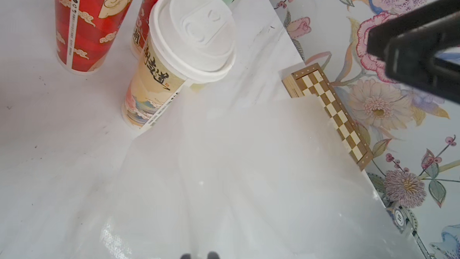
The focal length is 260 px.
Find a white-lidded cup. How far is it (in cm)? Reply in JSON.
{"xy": [190, 45], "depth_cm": 21.6}
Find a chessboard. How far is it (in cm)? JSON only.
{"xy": [306, 82], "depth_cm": 57.1}
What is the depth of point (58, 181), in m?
0.291
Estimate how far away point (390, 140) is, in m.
0.619
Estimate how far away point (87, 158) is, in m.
0.314
